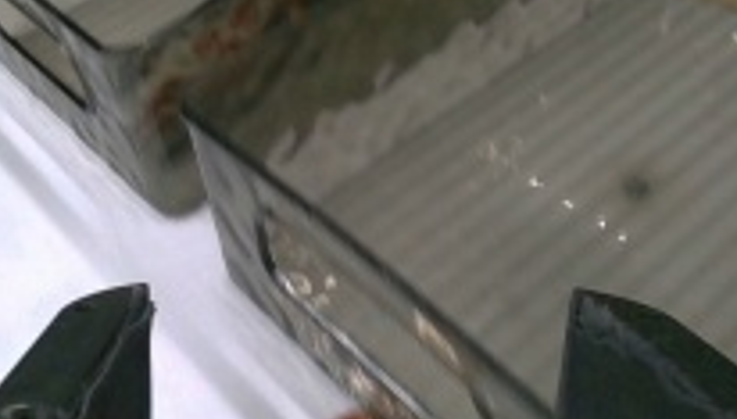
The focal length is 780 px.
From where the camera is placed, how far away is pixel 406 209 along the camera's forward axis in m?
0.28

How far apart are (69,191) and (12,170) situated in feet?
0.10

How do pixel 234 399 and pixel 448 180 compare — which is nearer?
pixel 234 399

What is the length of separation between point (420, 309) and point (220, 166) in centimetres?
7.5

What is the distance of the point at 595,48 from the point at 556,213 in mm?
94

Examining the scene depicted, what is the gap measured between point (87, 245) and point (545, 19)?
0.20m

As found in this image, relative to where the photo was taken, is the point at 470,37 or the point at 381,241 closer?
the point at 381,241

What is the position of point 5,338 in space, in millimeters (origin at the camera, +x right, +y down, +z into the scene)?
(-125, 44, 252)

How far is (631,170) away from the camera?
0.967 ft

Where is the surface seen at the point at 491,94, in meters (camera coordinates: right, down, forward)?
(0.048, -0.045, 0.324)

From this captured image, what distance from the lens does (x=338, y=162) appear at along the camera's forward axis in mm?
287

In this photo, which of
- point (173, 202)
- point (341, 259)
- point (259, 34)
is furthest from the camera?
point (173, 202)

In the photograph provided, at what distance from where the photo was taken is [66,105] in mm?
296

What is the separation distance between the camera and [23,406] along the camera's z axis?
6.6 cm

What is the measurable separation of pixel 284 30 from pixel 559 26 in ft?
0.51

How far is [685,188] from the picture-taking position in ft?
0.95

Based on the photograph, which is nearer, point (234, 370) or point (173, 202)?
point (234, 370)

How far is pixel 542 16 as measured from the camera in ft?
1.08

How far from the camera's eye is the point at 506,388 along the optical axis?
6.08 inches

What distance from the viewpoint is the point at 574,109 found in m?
0.32

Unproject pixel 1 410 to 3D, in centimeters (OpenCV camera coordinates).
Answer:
(-3.3, 1.8, 6.5)

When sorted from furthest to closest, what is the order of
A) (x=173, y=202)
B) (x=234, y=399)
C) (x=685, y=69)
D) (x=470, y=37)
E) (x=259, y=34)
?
(x=685, y=69), (x=470, y=37), (x=173, y=202), (x=259, y=34), (x=234, y=399)

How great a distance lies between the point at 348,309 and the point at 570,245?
10.5 centimetres
